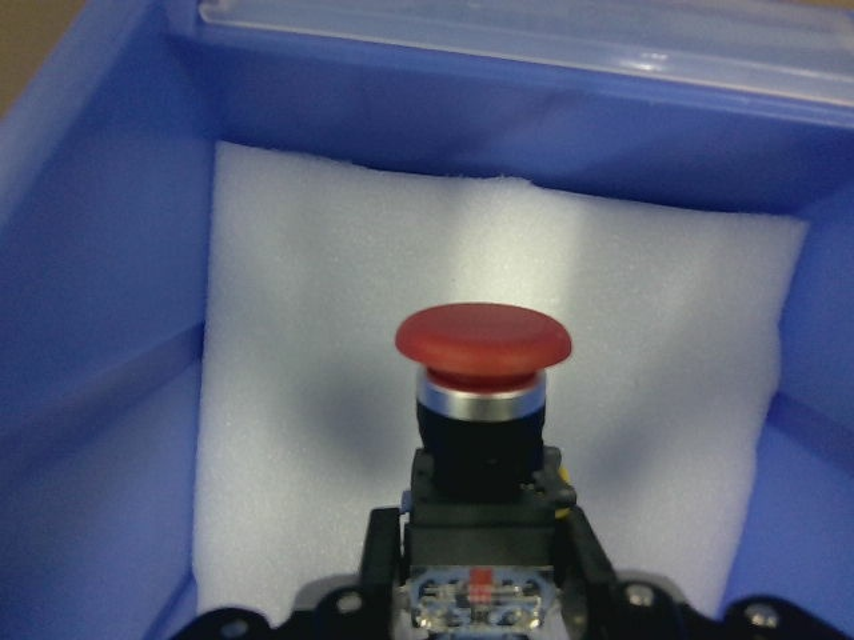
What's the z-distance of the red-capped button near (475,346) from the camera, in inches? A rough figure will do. 5 inches
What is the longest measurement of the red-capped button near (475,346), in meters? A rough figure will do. 0.04 meters
